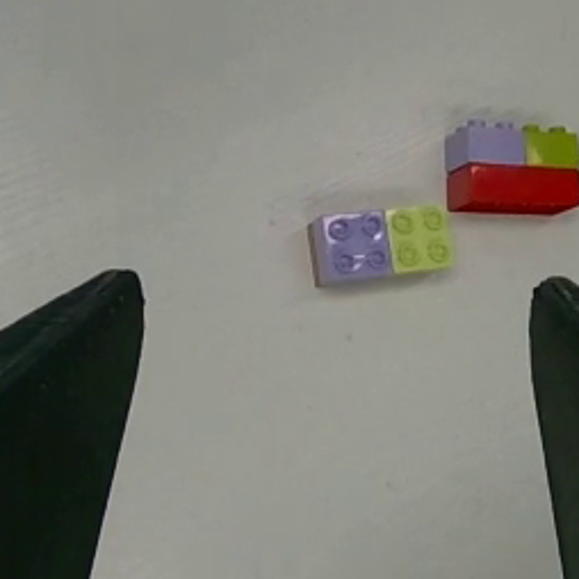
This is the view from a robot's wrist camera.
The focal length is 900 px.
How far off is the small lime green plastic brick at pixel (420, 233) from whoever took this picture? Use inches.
17.1
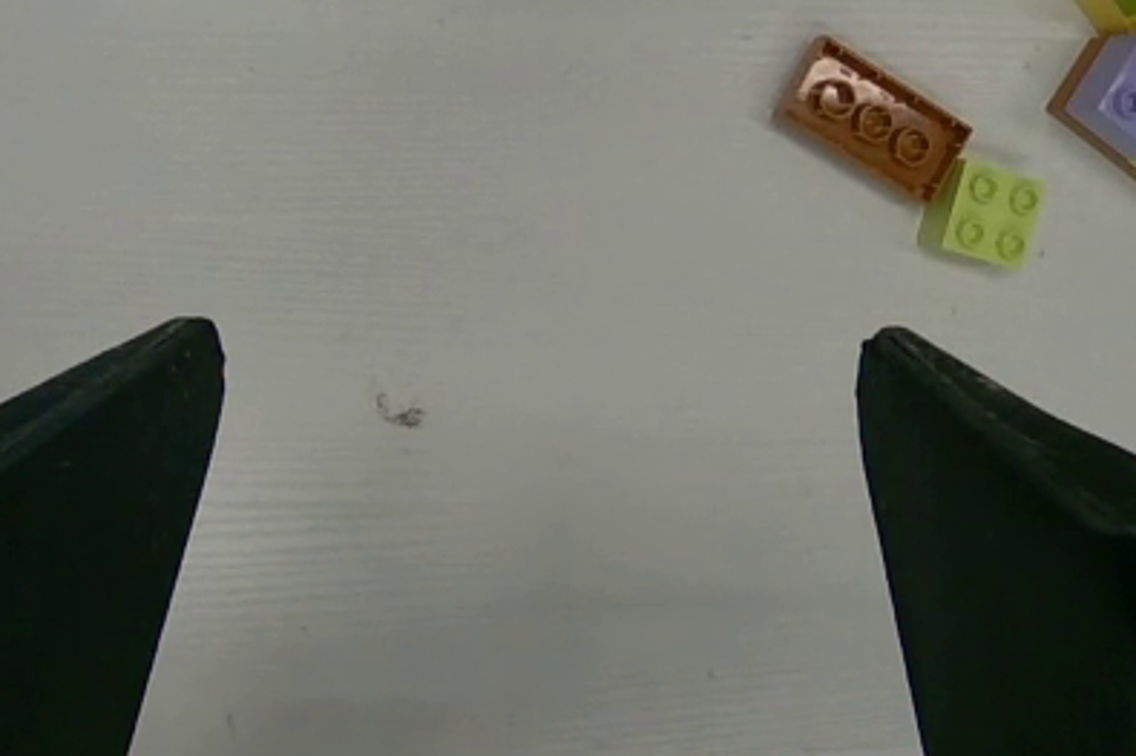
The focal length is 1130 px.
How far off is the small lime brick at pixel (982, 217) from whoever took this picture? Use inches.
14.9
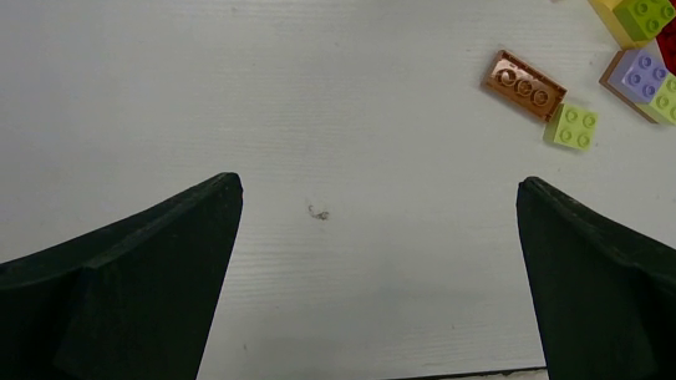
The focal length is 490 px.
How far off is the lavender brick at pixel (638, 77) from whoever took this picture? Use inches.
14.6
